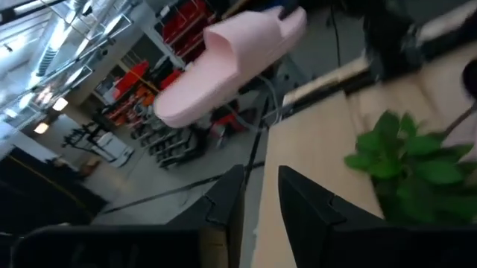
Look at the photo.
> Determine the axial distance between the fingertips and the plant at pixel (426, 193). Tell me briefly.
15.1 centimeters forward.
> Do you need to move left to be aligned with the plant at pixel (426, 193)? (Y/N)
N
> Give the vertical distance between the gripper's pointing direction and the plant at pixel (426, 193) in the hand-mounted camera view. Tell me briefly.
Go 10.7 centimeters down.
